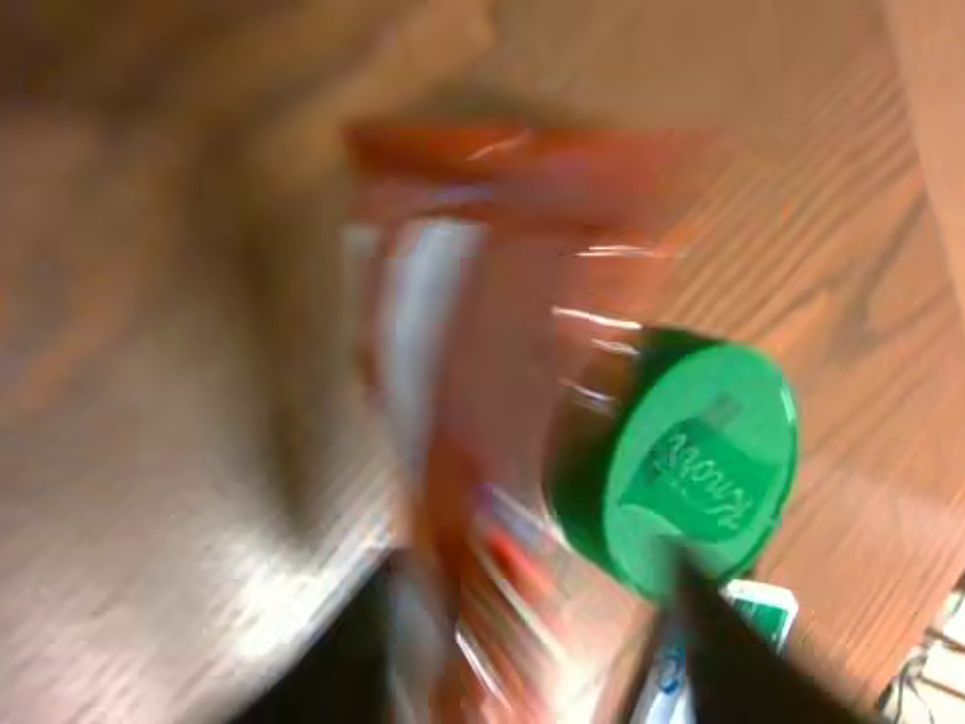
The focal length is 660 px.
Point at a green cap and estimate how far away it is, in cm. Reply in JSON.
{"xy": [682, 481], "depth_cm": 15.6}
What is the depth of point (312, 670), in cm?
6.3
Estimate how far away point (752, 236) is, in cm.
27.4
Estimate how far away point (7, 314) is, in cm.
15.3
